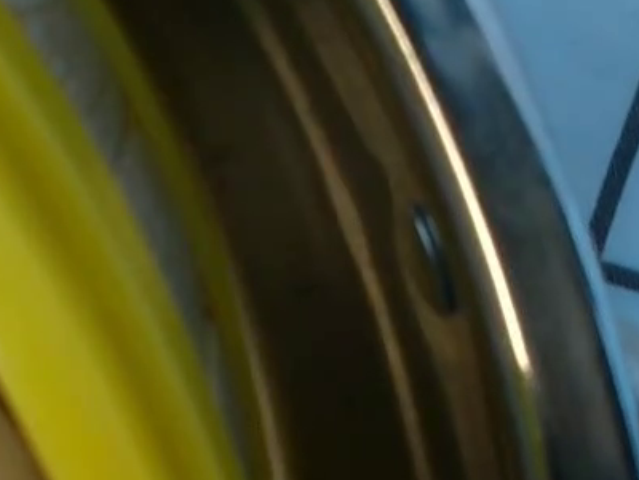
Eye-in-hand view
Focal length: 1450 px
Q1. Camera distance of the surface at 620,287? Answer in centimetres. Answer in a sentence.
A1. The surface at 620,287 is at a depth of 17.4 cm.

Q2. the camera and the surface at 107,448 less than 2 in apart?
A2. no

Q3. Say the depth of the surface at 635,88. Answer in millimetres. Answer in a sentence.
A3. From the viewpoint of this photo, the surface at 635,88 is 172 mm away.

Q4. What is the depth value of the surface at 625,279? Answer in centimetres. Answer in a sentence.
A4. The surface at 625,279 is at a depth of 17.4 cm.

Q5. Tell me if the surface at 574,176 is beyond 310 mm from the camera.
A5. no

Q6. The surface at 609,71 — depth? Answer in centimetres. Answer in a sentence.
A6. Seen from the camera, the surface at 609,71 lies at a depth of 17.2 cm.

